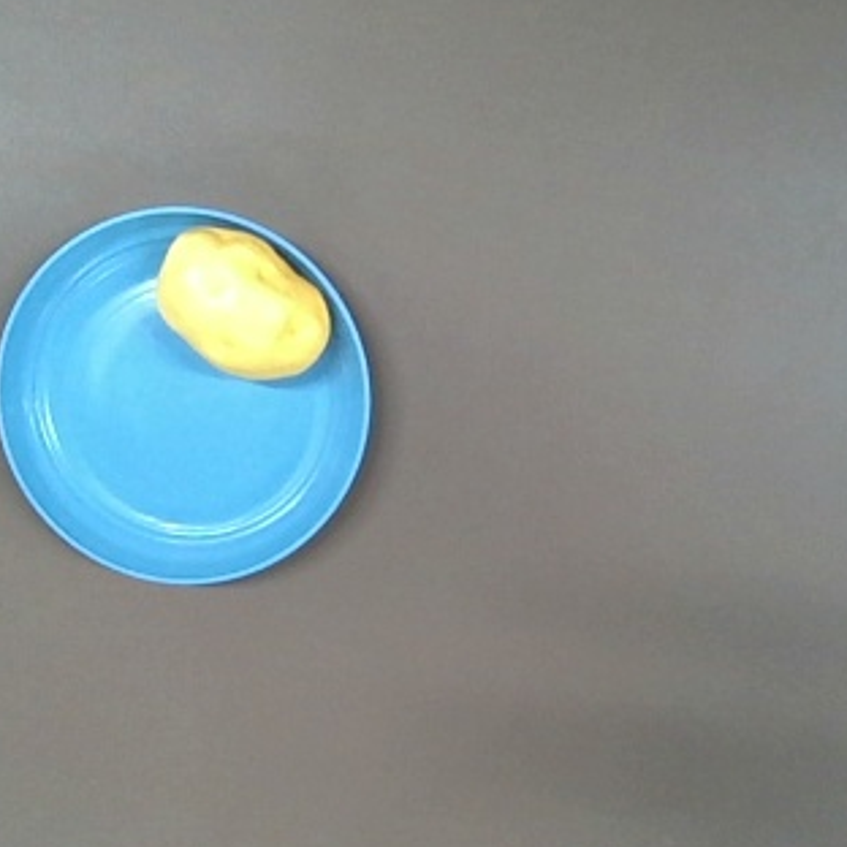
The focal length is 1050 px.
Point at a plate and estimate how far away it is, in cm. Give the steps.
Pixel: (185, 473)
Edges: (183, 207), (183, 582)
Size in the image = 582 - 207 = 375 px
Real size ≈ 19.9 cm
Distance = focal length · real size / size in the image = 1050 · 19.9 / 375 = 55.7 cm
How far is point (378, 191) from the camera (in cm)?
55.4
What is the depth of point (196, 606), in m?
0.59
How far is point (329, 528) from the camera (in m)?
0.58
